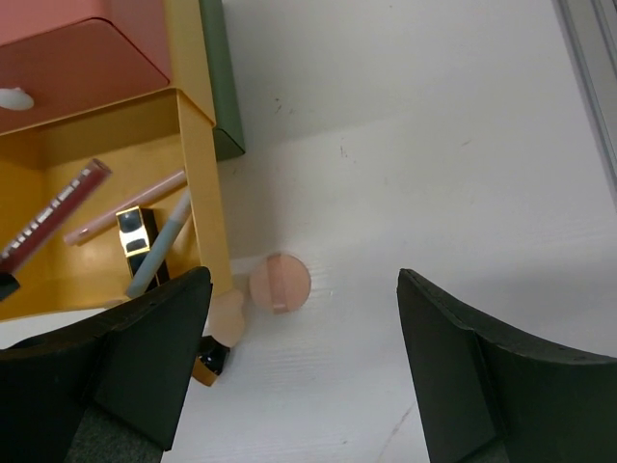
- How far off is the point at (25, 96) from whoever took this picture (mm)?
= 236
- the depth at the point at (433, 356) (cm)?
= 10.3
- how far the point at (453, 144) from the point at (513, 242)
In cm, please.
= 11.0
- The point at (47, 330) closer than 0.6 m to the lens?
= yes
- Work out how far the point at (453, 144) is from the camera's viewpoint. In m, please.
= 0.371
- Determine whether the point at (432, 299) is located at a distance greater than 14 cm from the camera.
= no
